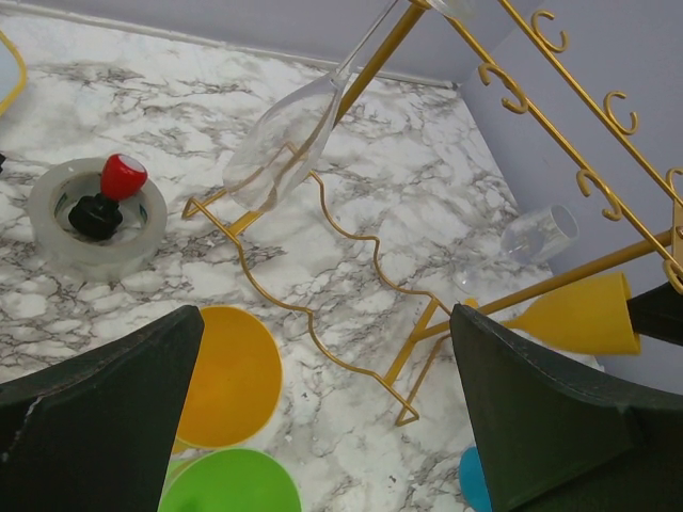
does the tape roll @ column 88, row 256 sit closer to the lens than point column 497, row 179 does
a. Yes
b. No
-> a. Yes
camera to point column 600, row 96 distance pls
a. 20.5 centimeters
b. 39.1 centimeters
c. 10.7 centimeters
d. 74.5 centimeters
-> d. 74.5 centimeters
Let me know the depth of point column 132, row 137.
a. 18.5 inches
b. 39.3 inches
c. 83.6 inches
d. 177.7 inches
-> a. 18.5 inches
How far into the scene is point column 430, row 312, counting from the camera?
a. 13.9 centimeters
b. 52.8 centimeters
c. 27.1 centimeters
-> b. 52.8 centimeters
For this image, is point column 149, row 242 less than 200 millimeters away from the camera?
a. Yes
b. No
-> b. No
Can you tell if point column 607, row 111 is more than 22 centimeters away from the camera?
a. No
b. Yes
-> b. Yes
